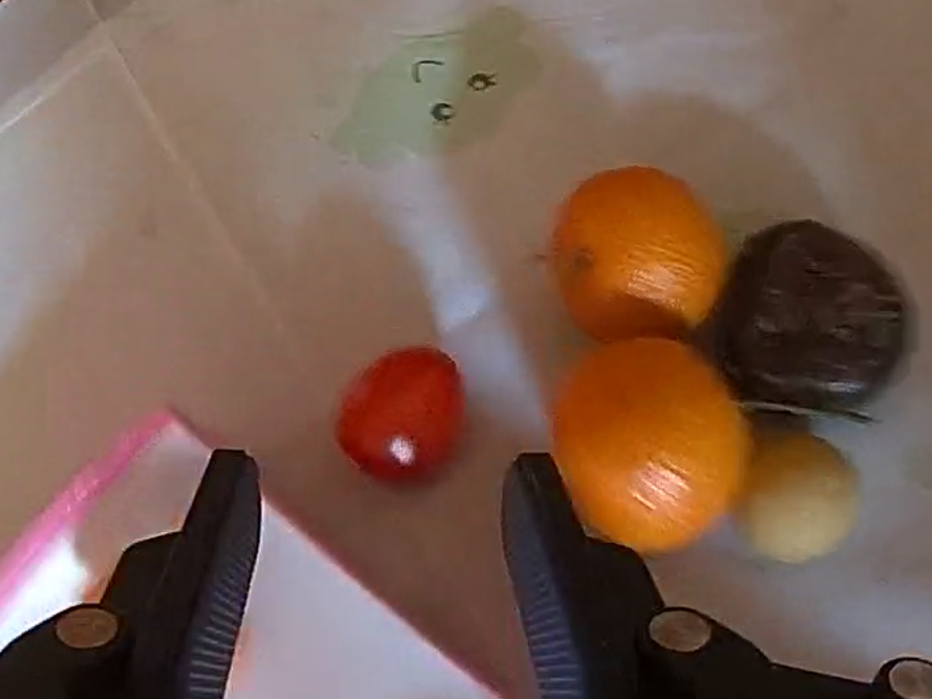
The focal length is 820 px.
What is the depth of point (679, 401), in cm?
14.0
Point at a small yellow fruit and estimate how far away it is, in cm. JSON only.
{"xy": [796, 509], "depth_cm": 13.6}
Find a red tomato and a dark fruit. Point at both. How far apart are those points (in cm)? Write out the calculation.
Red tomato: pixel (399, 420), depth ≈ 16.9 cm
Dark fruit: pixel (812, 318), depth ≈ 15.0 cm
Offset across the image ≈ 8.8 cm
Depth offset = 16.9 - 15.0 = 1.9 cm
Distance = √(offset across the image² + depth offset²) = √(8.8² + 1.9²) = 9.0 cm
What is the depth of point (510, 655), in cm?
15.7
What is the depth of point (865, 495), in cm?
15.0
